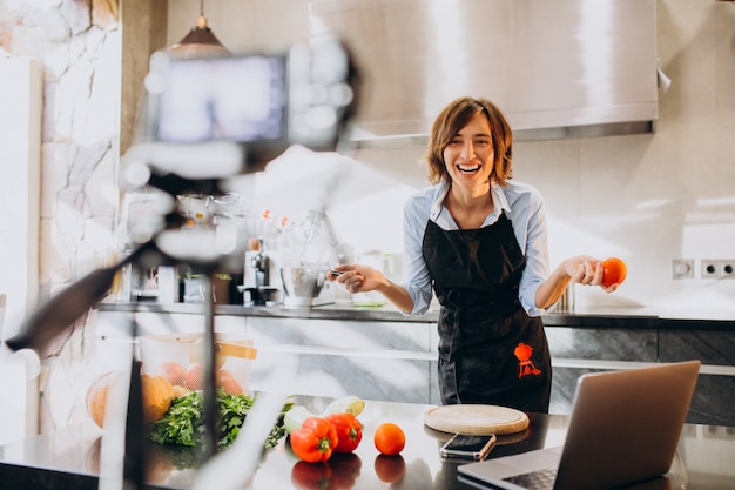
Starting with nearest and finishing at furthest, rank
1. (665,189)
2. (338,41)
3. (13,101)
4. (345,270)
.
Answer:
(338,41) < (345,270) < (665,189) < (13,101)

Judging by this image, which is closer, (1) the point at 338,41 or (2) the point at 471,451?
(1) the point at 338,41

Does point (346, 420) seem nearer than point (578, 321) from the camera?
Yes

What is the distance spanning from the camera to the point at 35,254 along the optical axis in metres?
3.43

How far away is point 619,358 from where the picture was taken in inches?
92.9

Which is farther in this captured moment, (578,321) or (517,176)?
(517,176)

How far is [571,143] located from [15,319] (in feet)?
10.0

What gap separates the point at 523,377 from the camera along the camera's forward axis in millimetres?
1744

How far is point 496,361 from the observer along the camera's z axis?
1.78 metres

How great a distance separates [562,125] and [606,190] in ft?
1.59

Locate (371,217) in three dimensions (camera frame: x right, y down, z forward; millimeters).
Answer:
(21, -140, 3332)

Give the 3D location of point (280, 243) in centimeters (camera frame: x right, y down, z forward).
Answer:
(-45, -1, 332)

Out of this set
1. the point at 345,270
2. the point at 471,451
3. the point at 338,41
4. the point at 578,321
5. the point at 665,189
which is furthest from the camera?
the point at 665,189

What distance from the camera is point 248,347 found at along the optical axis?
19.3 inches

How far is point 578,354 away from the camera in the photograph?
2.41 metres

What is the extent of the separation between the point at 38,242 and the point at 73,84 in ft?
2.88

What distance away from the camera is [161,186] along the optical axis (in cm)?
26

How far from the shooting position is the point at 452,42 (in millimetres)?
2805

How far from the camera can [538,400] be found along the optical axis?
5.73 feet

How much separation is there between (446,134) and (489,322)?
0.54 meters

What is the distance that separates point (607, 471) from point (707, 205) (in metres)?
2.33

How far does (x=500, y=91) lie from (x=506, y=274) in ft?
4.01

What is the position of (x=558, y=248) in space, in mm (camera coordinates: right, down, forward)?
(910, 17, 3055)
